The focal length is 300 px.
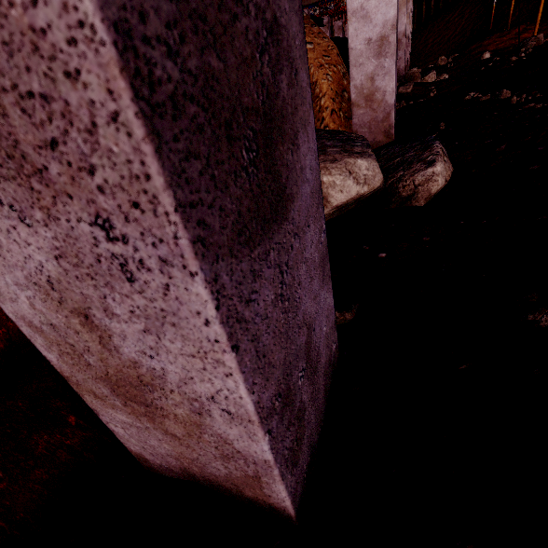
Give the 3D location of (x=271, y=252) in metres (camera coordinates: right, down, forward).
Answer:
(-0.01, -0.04, 0.56)

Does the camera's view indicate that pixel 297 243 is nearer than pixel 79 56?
No

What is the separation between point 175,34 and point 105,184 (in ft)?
0.57

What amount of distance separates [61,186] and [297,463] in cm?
80

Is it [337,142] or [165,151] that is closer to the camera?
[165,151]

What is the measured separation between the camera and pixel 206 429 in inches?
25.2

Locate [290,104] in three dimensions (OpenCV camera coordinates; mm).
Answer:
(32, -346, 614)

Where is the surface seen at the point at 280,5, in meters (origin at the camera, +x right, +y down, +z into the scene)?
(0.01, -0.49, 0.55)

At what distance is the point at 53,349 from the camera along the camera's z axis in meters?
0.69

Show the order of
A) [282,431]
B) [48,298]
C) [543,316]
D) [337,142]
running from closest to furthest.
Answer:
[48,298] → [282,431] → [543,316] → [337,142]

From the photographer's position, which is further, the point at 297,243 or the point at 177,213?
the point at 297,243

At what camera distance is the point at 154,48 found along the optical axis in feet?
0.93

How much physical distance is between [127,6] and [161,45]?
0.13 ft

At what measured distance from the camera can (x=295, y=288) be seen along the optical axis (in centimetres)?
70

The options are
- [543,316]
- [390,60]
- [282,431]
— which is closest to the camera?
[282,431]

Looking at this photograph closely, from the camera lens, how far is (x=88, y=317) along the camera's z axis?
0.53 metres

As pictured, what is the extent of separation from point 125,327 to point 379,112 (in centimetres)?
502

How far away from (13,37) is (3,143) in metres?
0.14

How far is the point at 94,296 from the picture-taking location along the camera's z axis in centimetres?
48

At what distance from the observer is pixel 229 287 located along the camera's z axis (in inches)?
16.9

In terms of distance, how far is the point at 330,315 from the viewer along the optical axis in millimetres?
1056

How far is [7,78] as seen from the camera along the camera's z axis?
0.96 ft

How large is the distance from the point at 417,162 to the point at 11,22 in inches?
122
